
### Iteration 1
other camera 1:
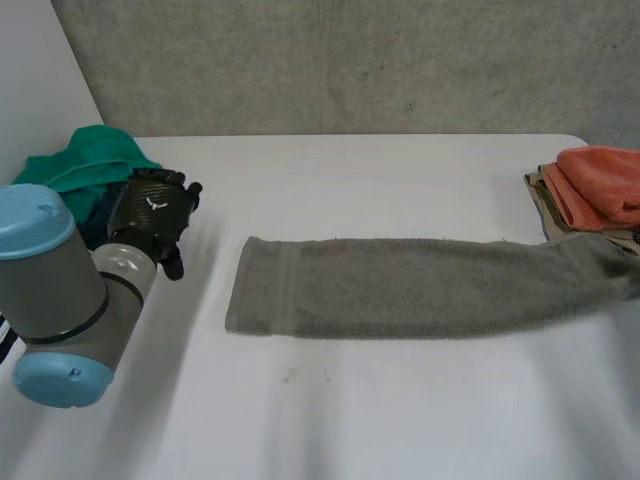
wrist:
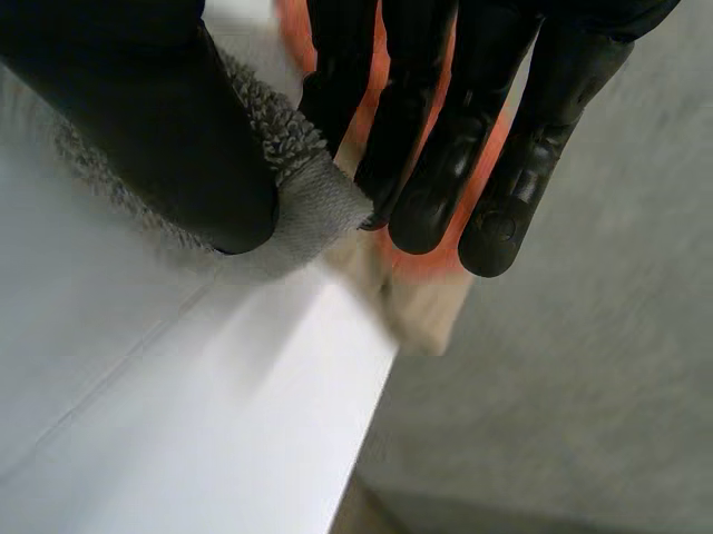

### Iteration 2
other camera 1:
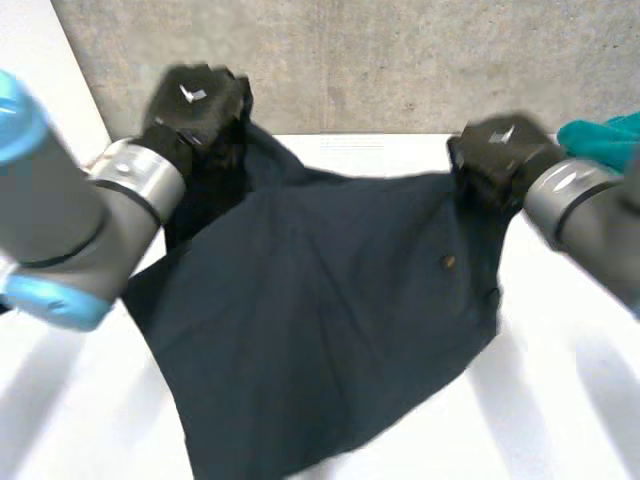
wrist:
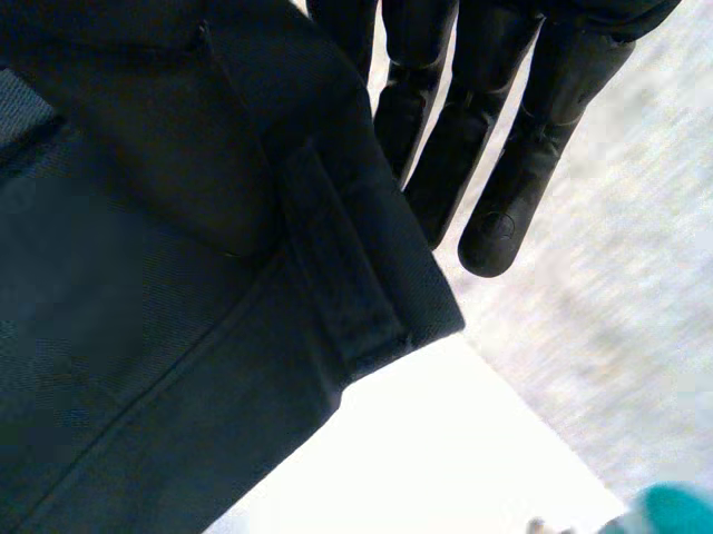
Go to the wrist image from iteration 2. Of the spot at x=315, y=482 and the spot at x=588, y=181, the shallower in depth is the spot at x=315, y=482.
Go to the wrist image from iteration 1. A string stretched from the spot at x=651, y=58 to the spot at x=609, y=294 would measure 346 millimetres.
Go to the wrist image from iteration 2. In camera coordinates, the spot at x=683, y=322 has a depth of 539 millimetres.
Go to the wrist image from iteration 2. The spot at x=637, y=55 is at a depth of 526 millimetres.
